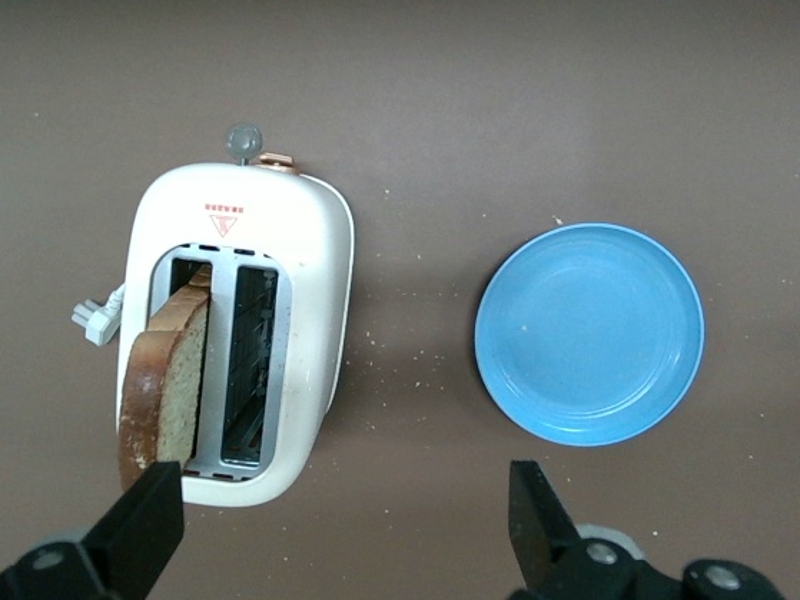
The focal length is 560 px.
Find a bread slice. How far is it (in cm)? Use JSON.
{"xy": [159, 398], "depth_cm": 27.4}
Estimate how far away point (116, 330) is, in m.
0.507
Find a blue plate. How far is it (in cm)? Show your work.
Position in the image: (593, 327)
Edge pixels: (475, 335), (703, 335)
Span in the image = 703 - 475 = 228 px
Physical span: about 19.7 cm
Depth = focal length * physical span / span in the image = 560 * 19.7 / 228 = 48.4 cm
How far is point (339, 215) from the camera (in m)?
0.417
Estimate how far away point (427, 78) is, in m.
0.483
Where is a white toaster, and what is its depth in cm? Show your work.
Position in the image: (271, 228)
Edge pixels: (213, 504), (254, 130)
Span in the image = sqrt((254 - 213)^2 + (504 - 130)^2) = 376 px
Physical span: about 23.9 cm
Depth = focal length * physical span / span in the image = 560 * 23.9 / 376 = 35.6 cm
